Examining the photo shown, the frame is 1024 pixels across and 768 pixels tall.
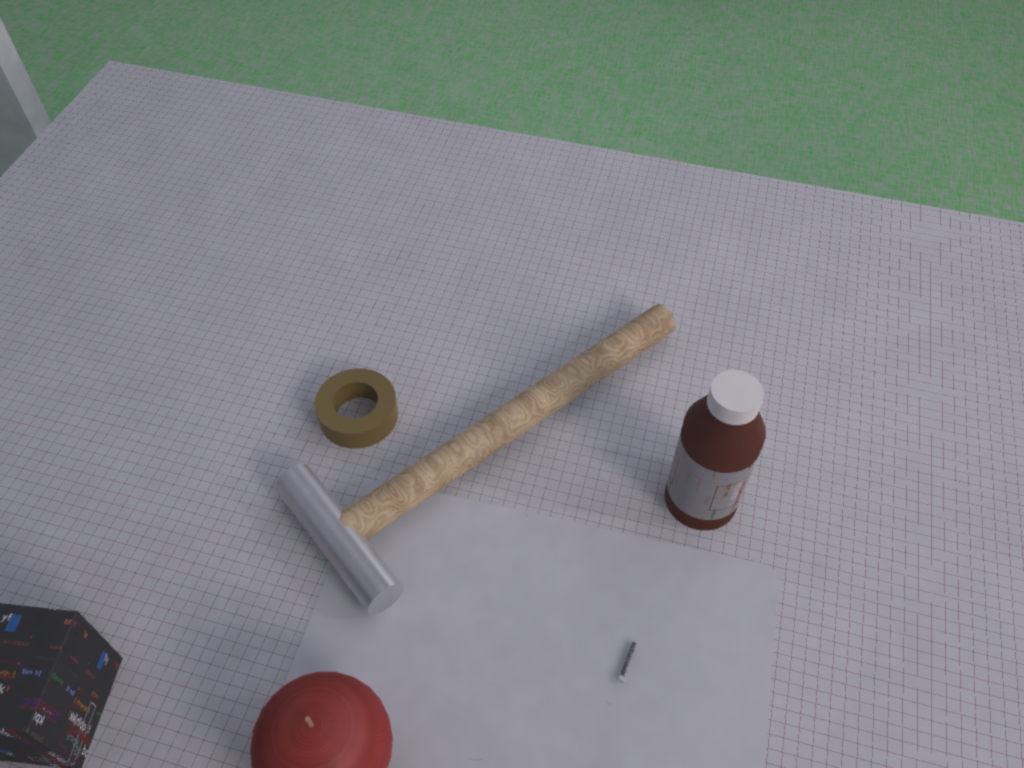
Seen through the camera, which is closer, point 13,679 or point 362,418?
point 13,679

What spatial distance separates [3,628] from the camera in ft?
1.576

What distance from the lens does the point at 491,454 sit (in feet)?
2.033

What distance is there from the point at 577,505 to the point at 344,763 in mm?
231

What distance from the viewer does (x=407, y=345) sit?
0.692 m

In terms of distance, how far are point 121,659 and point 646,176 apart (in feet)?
1.865

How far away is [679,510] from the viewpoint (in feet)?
1.940

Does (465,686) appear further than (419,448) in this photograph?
No

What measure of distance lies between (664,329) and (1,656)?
0.470 metres

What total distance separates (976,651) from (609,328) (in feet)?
1.083

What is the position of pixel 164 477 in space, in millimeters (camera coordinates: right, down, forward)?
(-239, 64, 620)

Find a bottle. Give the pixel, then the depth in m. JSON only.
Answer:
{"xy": [716, 452], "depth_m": 0.527}

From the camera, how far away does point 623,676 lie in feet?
1.747

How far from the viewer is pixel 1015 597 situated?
569mm

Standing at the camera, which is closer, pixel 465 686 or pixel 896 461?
pixel 465 686

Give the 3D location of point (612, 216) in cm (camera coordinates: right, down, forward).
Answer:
(8.7, -14.5, 77.9)

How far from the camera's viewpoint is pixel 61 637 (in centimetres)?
47.7

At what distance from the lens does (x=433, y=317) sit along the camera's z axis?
0.709 m
